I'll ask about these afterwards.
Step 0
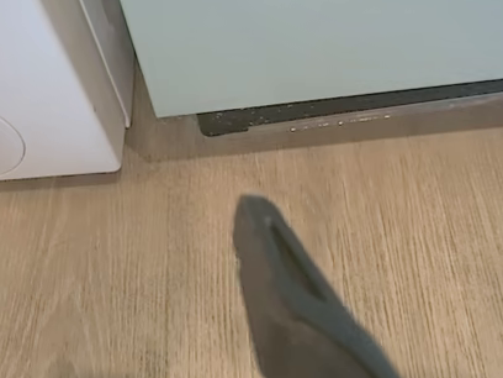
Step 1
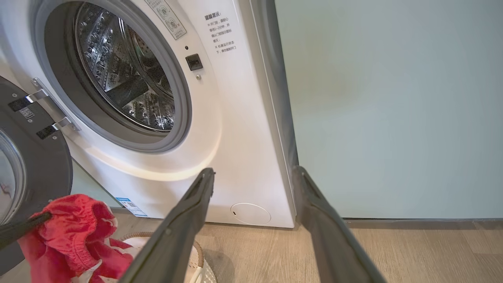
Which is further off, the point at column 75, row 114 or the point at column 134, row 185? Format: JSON {"value": "point at column 134, row 185"}
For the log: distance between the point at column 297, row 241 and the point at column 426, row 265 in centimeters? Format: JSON {"value_cm": 28.6}
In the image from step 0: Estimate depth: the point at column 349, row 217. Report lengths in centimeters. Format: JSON {"value_cm": 43.7}
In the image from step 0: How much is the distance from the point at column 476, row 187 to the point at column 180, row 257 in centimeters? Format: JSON {"value_cm": 20.2}
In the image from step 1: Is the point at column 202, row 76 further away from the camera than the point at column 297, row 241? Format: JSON {"value": false}
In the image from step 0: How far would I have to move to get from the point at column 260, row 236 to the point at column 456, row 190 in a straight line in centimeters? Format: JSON {"value_cm": 37.7}
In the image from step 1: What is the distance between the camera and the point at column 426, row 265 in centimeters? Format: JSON {"value_cm": 40.4}
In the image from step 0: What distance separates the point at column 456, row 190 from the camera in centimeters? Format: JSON {"value_cm": 44.4}
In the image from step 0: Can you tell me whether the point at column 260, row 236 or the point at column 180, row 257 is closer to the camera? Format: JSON {"value": "point at column 260, row 236"}
